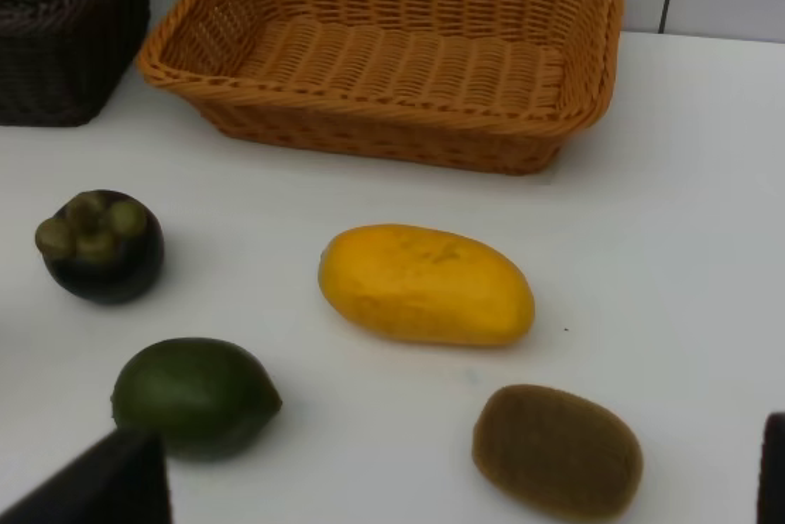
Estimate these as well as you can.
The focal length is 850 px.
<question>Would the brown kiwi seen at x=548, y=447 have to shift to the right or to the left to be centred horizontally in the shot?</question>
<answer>left</answer>
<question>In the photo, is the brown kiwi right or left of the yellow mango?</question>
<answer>right</answer>
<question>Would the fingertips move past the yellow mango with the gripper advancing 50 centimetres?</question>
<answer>yes</answer>
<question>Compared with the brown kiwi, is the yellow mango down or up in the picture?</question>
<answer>up</answer>
